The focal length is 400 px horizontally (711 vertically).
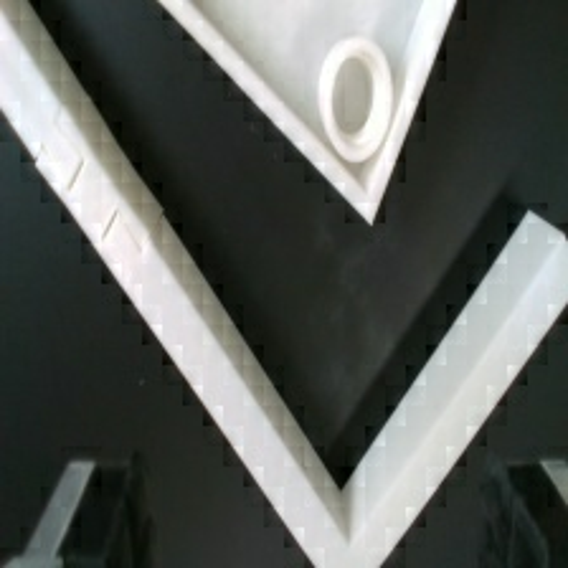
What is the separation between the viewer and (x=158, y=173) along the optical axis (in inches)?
8.69

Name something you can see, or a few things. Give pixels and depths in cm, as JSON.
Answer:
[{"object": "round socket", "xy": [356, 97], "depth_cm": 21.4}]

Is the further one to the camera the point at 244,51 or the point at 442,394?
the point at 442,394

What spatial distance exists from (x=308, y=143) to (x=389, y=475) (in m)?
0.123

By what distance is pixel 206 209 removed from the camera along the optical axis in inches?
8.89

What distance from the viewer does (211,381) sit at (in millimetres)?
213

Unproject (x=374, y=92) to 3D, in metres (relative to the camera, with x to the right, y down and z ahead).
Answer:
(0.043, -0.053, 0.203)

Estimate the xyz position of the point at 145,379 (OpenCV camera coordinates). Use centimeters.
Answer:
(-8.6, 3.4, 24.2)

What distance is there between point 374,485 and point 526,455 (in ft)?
0.360

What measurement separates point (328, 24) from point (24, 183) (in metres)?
0.170

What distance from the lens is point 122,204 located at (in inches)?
7.76

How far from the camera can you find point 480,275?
0.243 m

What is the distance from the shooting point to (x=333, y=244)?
0.234 m

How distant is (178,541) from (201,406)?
0.057 meters

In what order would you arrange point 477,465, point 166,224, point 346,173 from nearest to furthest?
point 346,173, point 166,224, point 477,465

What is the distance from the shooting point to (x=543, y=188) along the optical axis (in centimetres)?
23.6

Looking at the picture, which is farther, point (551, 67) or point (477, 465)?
point (477, 465)

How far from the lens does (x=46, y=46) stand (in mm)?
198
